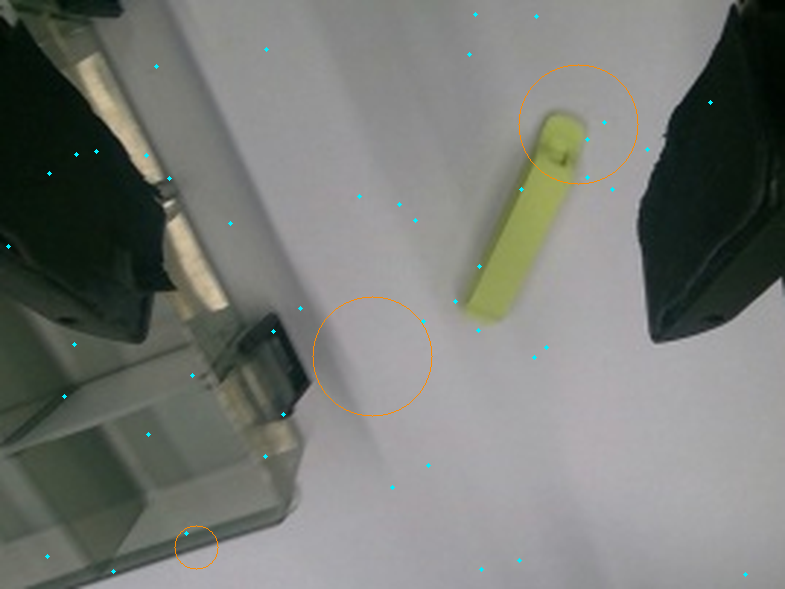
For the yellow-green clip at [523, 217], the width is 14 millimeters.
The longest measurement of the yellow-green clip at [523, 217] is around 68 millimeters.
